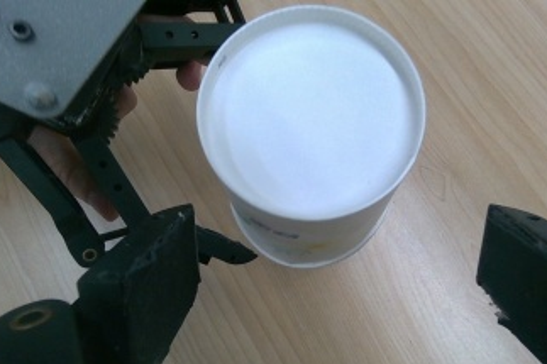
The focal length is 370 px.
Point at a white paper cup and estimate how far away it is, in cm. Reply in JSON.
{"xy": [312, 102], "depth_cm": 10.7}
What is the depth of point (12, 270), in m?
0.275
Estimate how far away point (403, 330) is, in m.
0.259
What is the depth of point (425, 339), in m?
0.257
